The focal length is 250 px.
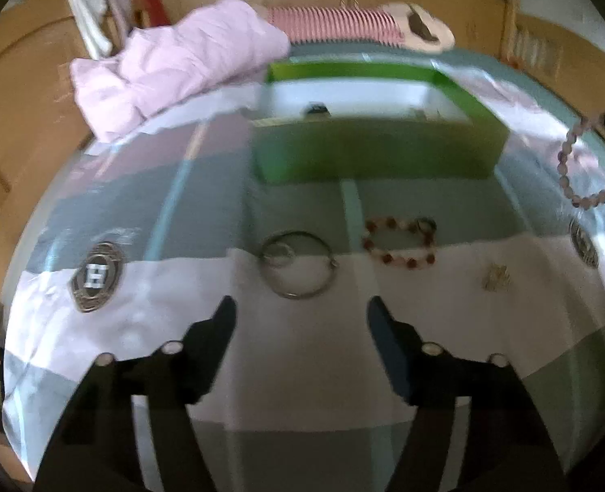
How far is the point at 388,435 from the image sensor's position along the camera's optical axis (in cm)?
11.6

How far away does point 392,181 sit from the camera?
0.778ft

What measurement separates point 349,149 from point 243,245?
0.126 m

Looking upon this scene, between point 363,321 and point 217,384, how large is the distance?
0.357ft

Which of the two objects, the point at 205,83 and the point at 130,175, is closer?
the point at 130,175

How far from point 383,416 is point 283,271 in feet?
0.417

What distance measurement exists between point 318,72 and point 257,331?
0.355m

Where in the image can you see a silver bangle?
(298,264)

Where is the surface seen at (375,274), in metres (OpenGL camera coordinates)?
(0.055, -0.022, -0.182)

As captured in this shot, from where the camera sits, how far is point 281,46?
48.8 cm

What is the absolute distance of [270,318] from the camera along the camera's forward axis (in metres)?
0.168

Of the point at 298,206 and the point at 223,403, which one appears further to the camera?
the point at 298,206

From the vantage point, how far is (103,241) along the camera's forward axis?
0.219 metres

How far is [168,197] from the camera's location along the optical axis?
249 millimetres

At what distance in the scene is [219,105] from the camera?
38.2 centimetres

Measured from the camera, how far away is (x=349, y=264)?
0.189 metres

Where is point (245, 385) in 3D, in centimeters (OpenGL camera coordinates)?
(-3.7, -9.1, -14.2)

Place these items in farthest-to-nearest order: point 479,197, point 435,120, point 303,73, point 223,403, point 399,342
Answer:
point 303,73, point 479,197, point 435,120, point 223,403, point 399,342
